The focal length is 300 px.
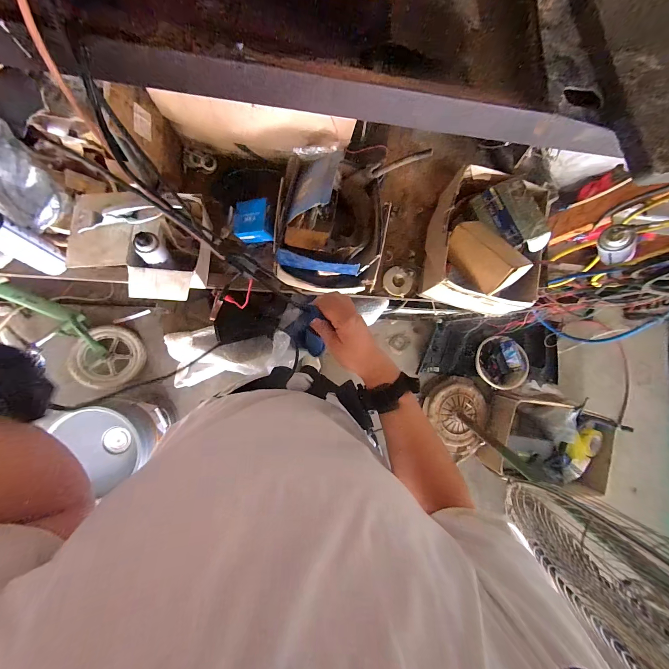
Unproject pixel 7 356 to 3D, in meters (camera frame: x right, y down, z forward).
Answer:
(-0.228, 0.016, 0.207)

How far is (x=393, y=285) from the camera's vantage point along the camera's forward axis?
33.37 inches

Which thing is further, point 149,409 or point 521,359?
point 521,359

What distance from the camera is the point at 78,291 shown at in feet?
4.318

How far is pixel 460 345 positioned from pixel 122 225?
1.352 metres

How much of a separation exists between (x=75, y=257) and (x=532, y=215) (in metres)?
1.069

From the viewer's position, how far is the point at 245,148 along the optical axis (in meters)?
0.727

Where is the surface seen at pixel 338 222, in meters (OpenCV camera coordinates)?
(0.009, -0.268, 0.710)

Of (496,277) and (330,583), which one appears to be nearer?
(330,583)

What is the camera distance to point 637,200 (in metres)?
0.842

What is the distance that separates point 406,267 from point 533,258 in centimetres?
31.7

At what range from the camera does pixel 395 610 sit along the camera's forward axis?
174mm

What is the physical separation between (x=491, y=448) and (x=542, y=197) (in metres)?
1.027

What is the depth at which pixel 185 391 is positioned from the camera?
1.322 m

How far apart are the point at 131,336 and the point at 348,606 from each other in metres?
1.427

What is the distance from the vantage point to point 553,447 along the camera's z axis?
130.4cm

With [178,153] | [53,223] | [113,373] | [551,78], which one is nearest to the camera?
[551,78]

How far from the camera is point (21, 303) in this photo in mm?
1214

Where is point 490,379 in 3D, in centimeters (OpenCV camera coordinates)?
(74.3, 21.6, 141.4)

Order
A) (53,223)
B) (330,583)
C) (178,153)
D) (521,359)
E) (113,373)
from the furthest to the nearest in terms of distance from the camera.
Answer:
(521,359), (113,373), (178,153), (53,223), (330,583)

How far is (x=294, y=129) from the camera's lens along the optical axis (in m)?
0.652

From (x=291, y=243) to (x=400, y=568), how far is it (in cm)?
57.3

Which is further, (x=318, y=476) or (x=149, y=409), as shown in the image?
(x=149, y=409)
